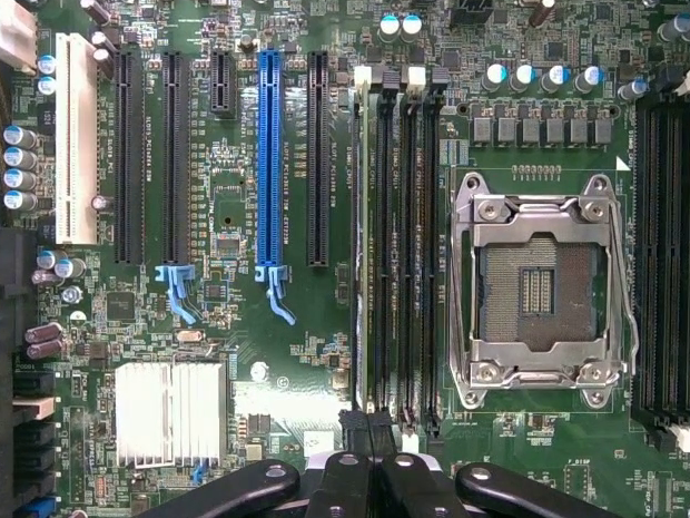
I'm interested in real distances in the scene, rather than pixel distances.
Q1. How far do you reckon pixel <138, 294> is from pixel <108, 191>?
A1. 1.9 inches.

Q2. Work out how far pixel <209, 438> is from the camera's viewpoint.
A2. 7.2 inches.

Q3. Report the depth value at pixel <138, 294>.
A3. 7.6 inches.

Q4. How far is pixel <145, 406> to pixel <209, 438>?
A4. 1.2 inches.

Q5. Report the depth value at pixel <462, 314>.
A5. 7.5 inches.

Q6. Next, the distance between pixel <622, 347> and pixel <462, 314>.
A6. 2.8 inches.

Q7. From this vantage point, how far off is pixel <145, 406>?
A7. 7.2 inches.

